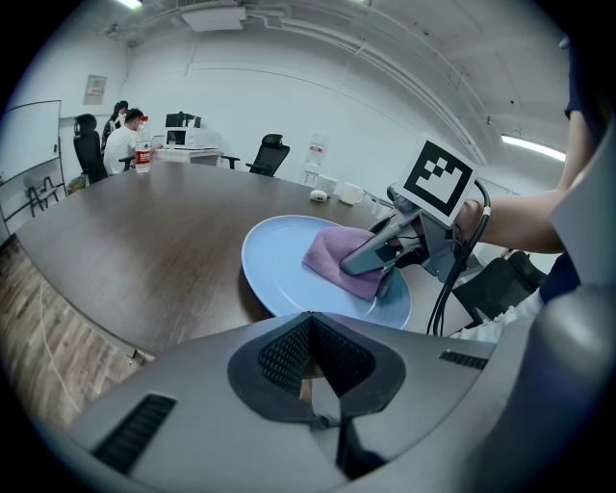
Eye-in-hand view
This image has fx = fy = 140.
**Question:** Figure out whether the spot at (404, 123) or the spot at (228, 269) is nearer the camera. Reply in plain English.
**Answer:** It's the spot at (228, 269).

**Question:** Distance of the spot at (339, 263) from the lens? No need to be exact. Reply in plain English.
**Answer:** It's about 20 centimetres away.

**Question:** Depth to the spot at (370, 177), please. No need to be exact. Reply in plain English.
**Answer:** That's 265 centimetres.

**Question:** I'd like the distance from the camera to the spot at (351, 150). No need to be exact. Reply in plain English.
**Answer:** Roughly 240 centimetres from the viewpoint.

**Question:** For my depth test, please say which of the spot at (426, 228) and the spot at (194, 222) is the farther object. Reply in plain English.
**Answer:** The spot at (194, 222) is deeper.

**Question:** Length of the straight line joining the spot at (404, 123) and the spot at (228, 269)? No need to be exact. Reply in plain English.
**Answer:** Roughly 390 centimetres in a straight line.

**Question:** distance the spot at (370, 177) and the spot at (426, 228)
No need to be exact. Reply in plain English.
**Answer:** About 306 centimetres apart.

